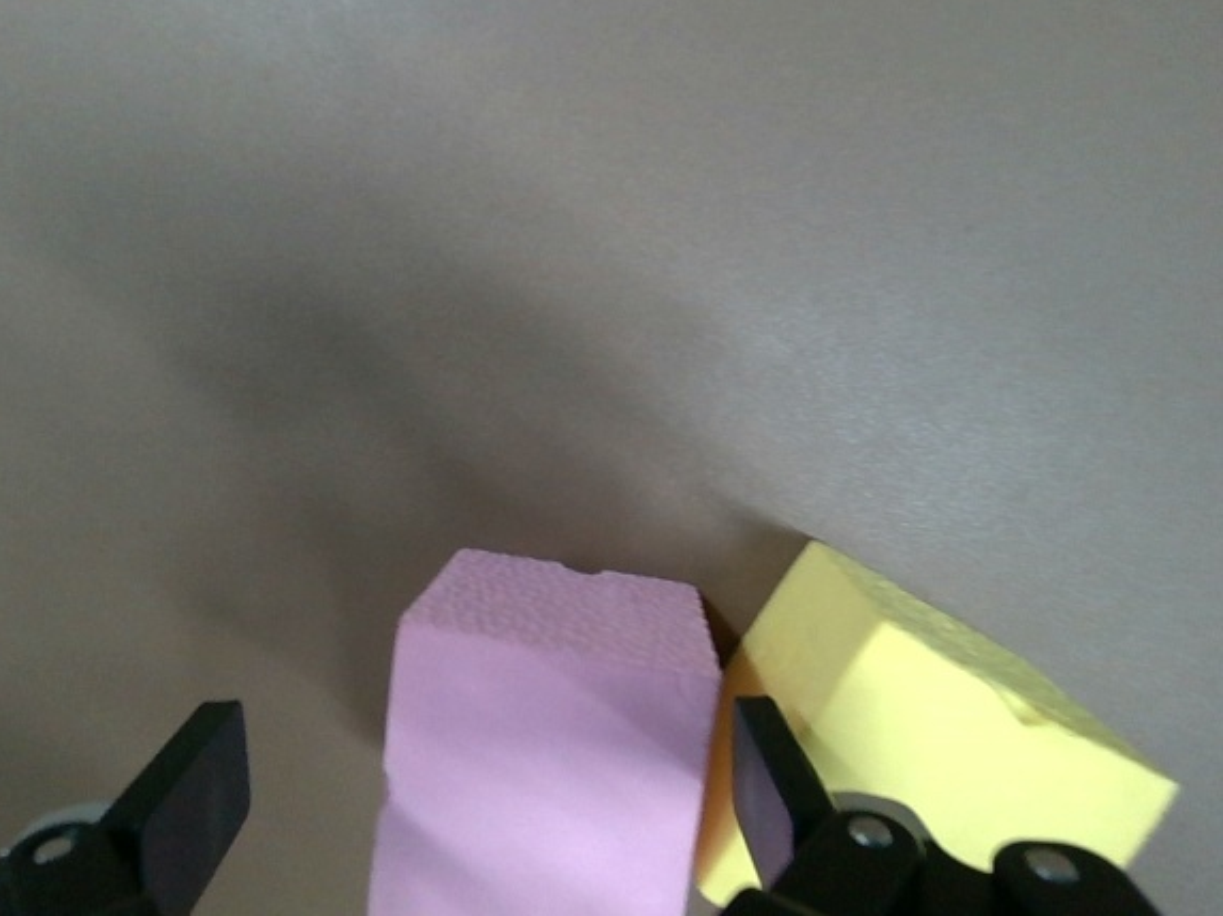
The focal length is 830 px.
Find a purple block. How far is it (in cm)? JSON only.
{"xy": [551, 707], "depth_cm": 14.8}
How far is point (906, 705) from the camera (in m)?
0.141
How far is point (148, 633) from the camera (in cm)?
22.0
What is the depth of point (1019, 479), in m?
0.193
